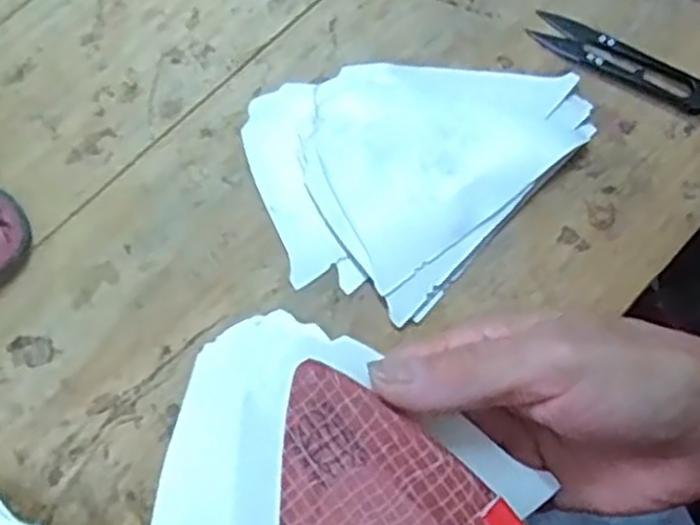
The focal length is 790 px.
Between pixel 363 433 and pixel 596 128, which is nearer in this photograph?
pixel 363 433

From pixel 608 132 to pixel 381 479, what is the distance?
0.244m

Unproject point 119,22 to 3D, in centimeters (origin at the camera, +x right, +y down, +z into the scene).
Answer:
(-13.0, -13.7, 45.7)

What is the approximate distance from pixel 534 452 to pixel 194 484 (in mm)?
171

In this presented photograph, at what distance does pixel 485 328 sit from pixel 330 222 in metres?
0.154

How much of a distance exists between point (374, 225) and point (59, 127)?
182 mm

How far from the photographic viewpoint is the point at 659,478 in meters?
0.259

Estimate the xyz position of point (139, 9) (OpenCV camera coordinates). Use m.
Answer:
(-0.119, -0.145, 0.459)

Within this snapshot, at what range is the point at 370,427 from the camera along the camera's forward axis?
10.27 inches

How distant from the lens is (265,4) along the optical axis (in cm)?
45.2

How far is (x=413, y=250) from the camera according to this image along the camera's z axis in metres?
0.393

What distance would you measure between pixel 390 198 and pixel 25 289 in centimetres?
18.9

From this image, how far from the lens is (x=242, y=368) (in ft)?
1.288

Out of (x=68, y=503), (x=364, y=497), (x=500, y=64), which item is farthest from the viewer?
(x=500, y=64)

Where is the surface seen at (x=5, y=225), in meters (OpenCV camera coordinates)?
(-0.174, -0.020, 0.422)

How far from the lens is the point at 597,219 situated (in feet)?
1.302

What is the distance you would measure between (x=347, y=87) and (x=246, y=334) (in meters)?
0.139

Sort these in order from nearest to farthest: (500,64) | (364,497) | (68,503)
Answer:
(364,497) → (68,503) → (500,64)

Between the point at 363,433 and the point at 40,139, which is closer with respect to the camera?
the point at 363,433

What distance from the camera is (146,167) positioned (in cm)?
43.1

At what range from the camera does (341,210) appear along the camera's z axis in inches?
15.88

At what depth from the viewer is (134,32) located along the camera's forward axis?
45.5 cm

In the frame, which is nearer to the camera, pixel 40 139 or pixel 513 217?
pixel 513 217
